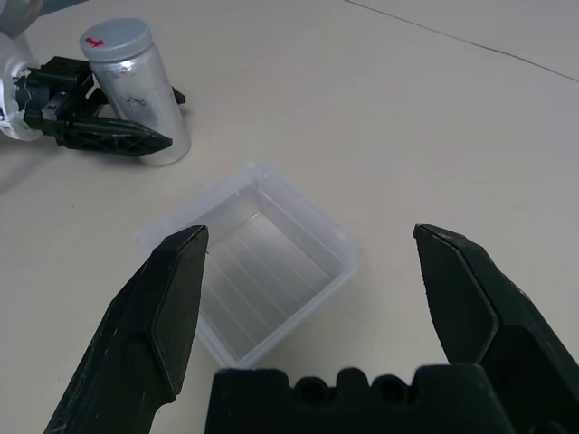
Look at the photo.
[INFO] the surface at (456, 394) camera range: 58 mm
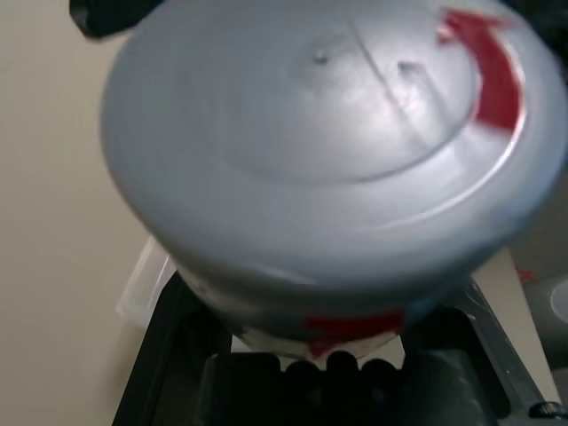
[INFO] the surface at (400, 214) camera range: 45 mm
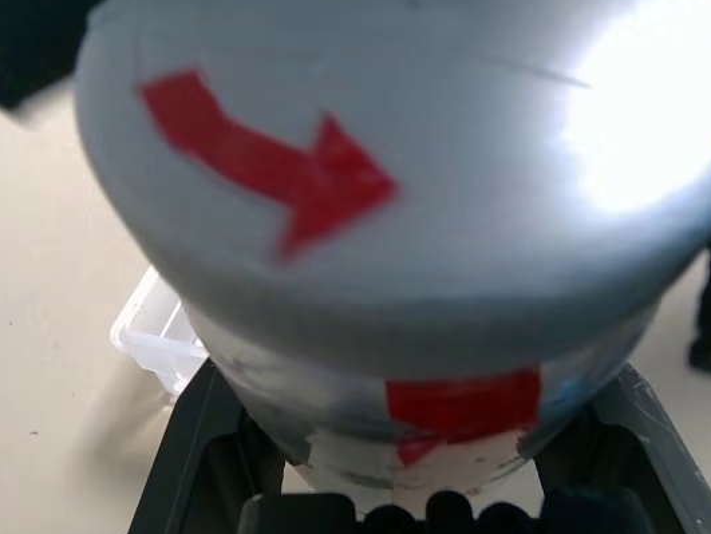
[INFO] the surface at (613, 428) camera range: 79 mm
